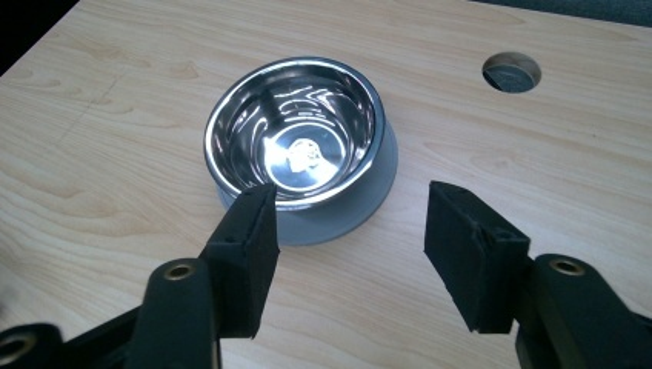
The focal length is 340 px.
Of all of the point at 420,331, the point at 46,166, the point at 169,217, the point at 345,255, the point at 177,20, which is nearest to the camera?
the point at 420,331

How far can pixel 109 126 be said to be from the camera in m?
0.351

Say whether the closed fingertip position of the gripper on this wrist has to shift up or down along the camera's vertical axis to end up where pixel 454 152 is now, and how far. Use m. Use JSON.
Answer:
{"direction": "up", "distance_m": 0.033}

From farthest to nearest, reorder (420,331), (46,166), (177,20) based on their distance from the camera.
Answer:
(177,20), (46,166), (420,331)

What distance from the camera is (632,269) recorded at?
8.83 inches

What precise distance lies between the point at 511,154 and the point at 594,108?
0.085 metres

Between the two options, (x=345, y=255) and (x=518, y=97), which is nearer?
(x=345, y=255)

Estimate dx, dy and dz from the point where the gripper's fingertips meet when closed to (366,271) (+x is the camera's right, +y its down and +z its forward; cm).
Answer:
(2.2, 5.8, 13.5)

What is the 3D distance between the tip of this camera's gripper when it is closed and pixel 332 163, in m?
0.172

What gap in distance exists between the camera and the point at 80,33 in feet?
1.418

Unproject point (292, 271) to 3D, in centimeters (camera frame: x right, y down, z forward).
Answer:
(-2.5, 6.7, 25.6)

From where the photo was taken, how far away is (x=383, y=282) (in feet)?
0.797

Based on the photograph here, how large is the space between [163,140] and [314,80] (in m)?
0.164

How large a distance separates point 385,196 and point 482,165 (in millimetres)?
84

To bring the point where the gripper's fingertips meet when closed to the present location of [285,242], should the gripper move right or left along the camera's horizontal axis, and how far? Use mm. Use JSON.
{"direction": "left", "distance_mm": 40}

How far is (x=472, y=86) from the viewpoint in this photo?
0.308m

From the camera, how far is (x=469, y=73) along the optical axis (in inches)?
12.43

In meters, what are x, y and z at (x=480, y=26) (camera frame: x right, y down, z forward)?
(0.158, -0.161, 0.339)

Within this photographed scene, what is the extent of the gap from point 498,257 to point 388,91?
272 mm

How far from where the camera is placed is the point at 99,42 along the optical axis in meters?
0.419

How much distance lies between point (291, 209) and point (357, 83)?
114mm

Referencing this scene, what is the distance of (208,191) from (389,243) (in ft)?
0.537

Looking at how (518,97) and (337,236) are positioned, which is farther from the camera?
(518,97)

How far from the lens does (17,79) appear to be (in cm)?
40.9

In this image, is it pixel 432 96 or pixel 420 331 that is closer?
pixel 420 331

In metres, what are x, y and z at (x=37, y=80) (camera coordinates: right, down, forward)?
(-0.349, -0.126, 0.403)

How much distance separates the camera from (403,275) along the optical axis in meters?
0.243
